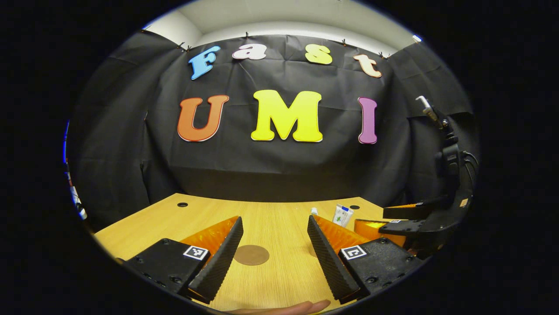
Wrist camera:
Say the depth of the coaster @ column 251, row 255. (Unit: millimeters) Number only.
Answer: 273
What depth would a depth sensor at the camera report for the spot at column 202, row 127? (Unit: millimeters) Number only.
Answer: 603
What depth would a depth sensor at the camera report for the spot at column 350, row 205? (Unit: millimeters) Number only.
Answer: 605
What's the camera's distance to the spot at column 269, row 138? (Unit: millimeters) Number only.
Answer: 645
What distance separates the spot at column 365, row 172 from the camera? (Unit: millimeters) Number only.
Answer: 688
How far is it from the spot at column 290, row 106 over to the coaster @ column 251, row 255? (Unit: millimeters) Number only.
Answer: 691
Does the gap between the lens and the spot at column 228, row 75 exceed 1000 mm?
Answer: No
